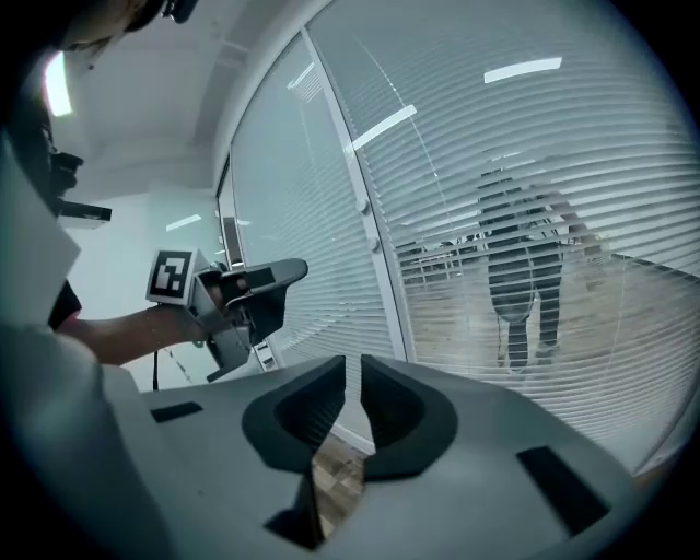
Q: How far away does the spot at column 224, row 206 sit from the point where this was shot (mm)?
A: 1791 millimetres.
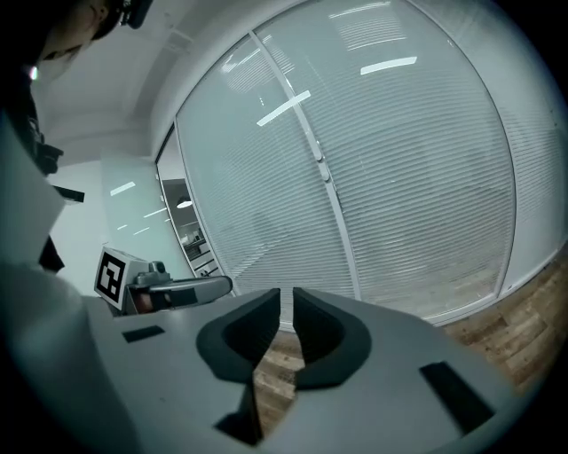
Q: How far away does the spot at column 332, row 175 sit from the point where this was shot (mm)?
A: 596 millimetres.
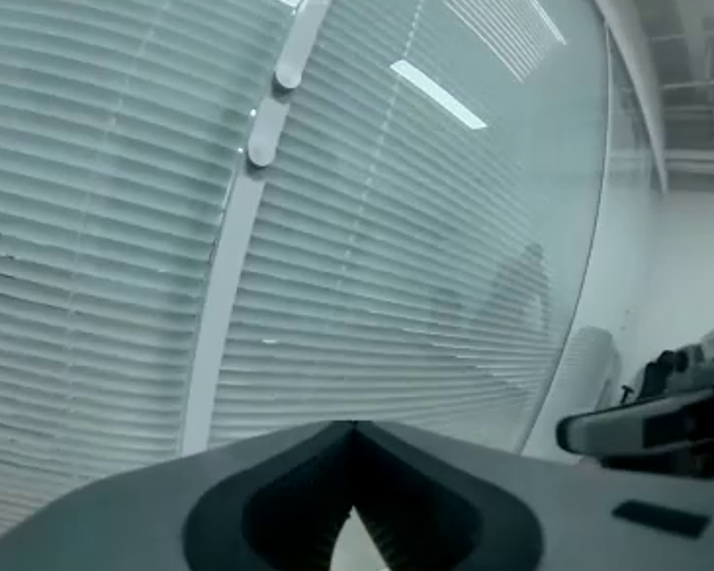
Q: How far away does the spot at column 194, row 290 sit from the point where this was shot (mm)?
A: 336 millimetres.
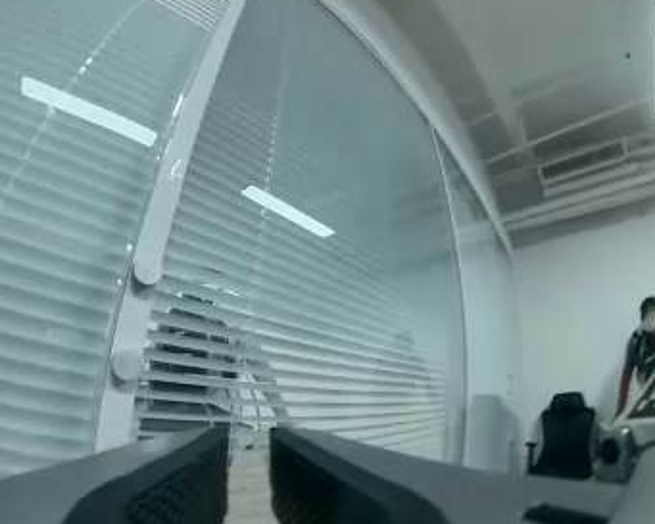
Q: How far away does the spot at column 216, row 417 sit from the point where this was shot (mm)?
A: 317 millimetres.
